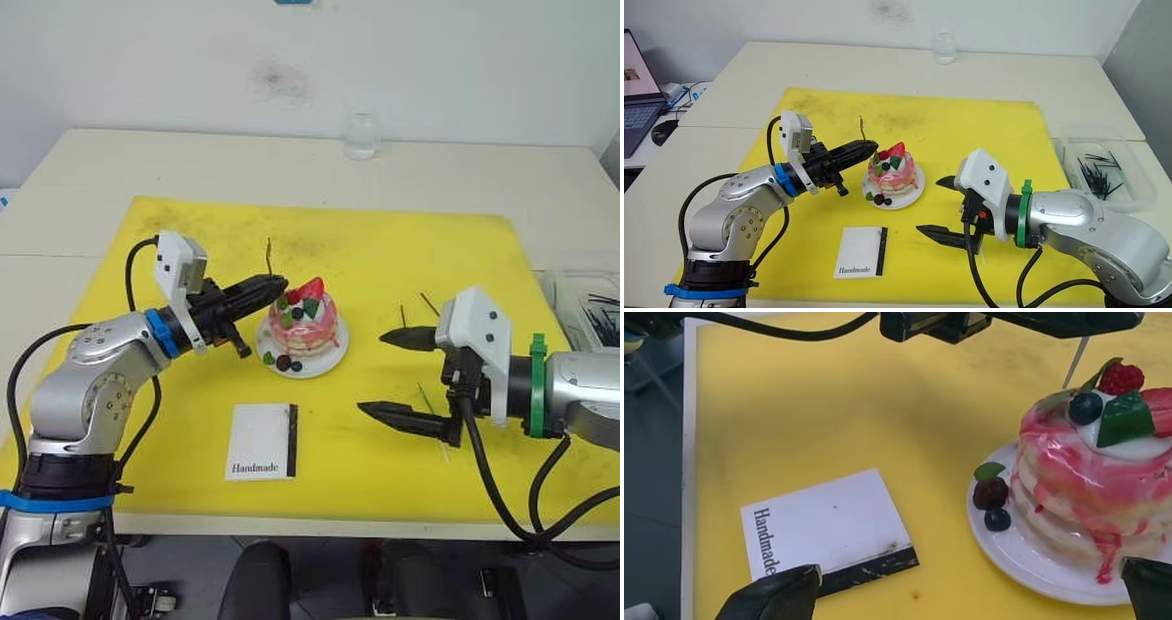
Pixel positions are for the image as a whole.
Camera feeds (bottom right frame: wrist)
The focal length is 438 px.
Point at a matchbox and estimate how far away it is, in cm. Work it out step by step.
Location: (827, 529)
Edges: (748, 561), (900, 517)
Apparent size = sqrt((900 - 748)^2 + (561 - 517)^2) = 158 px
Real size ≈ 8.5 cm
Depth = focal length * real size / apparent size = 438 * 8.5 / 158 = 23.6 cm
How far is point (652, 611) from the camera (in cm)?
105.8
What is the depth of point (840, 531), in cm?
24.4
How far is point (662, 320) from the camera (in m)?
0.240
